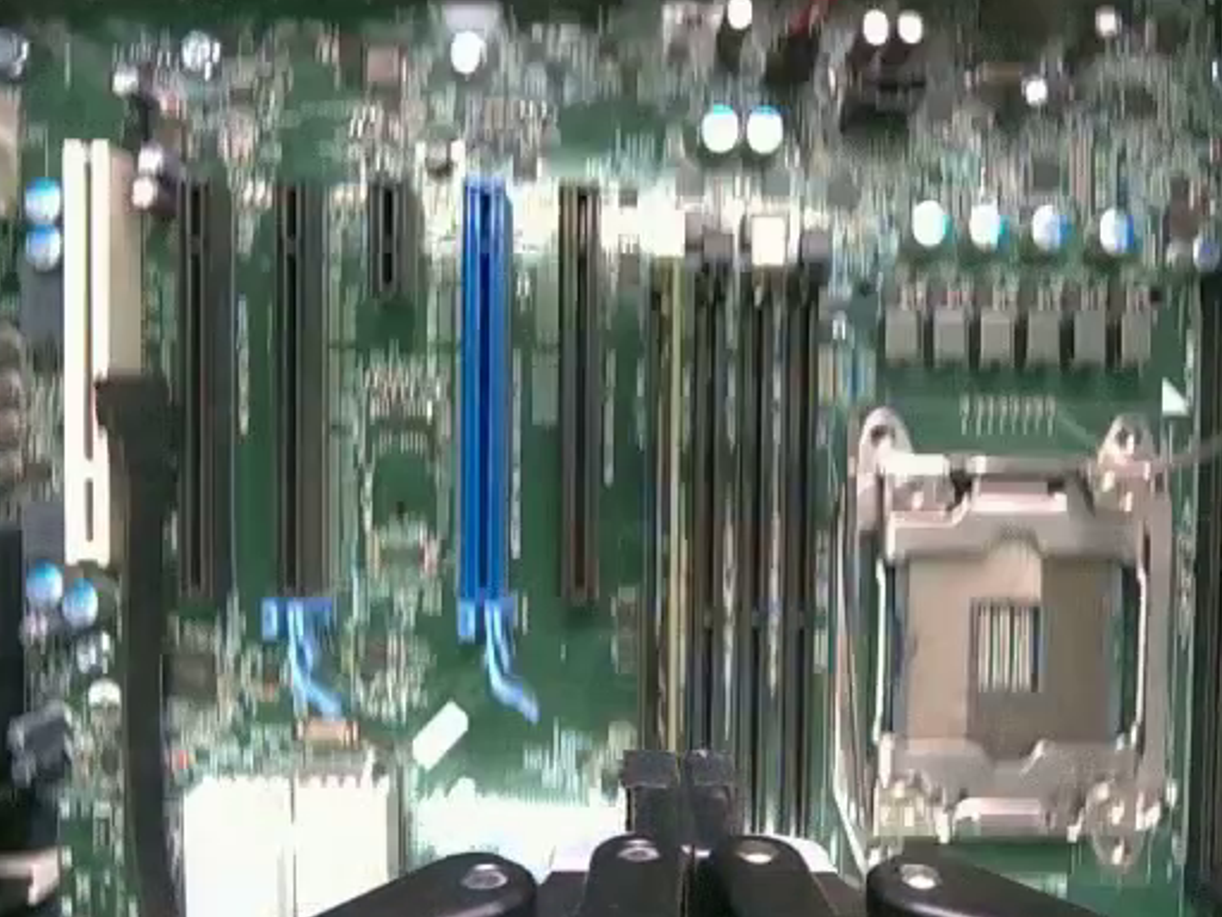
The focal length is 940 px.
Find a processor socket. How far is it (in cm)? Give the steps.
Pixel: (1010, 595)
Edge pixels: (1005, 837), (1013, 459)
Size in pixels = √((1013 − 1005)² + (837 − 459)²) = 378 px
True size ≈ 8.4 cm
Distance from the camera = focal length × true size / size in pixels = 940 × 8.4 / 378 = 20.9 cm
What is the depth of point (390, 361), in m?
0.208
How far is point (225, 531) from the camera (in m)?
0.207
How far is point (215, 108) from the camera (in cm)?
20.6
